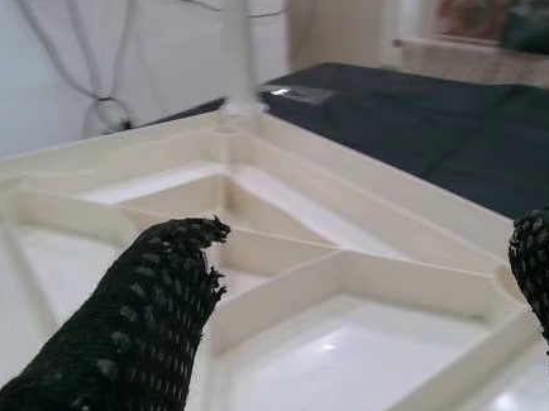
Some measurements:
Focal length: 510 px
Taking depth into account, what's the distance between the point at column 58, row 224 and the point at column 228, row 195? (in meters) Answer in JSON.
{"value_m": 0.116}
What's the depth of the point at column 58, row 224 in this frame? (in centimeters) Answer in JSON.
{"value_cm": 35.7}
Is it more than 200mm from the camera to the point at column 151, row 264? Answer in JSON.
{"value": false}
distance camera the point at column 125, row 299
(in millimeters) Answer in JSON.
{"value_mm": 71}
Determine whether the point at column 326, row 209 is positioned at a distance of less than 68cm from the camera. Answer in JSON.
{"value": true}
